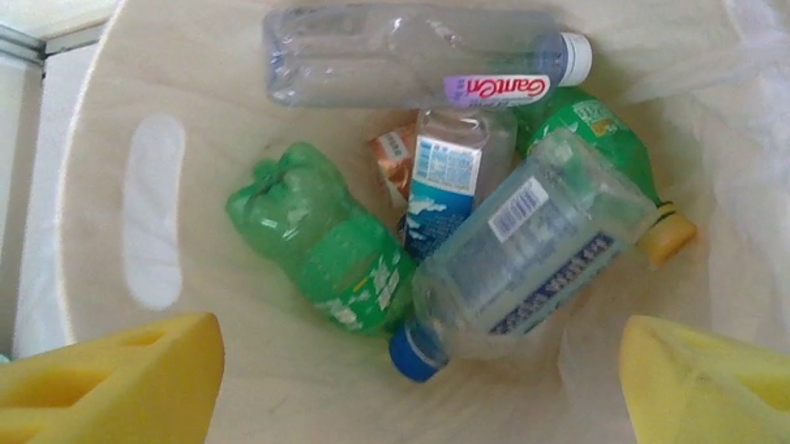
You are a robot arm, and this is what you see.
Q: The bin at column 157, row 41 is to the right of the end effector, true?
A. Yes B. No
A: B.
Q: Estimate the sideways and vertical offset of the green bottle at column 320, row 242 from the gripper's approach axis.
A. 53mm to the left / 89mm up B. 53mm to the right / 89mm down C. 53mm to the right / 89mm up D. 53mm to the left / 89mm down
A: D.
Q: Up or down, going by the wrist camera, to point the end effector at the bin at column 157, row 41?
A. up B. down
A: A.
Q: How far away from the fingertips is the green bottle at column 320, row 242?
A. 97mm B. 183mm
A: B.
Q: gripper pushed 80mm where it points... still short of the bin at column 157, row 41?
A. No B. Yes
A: B.
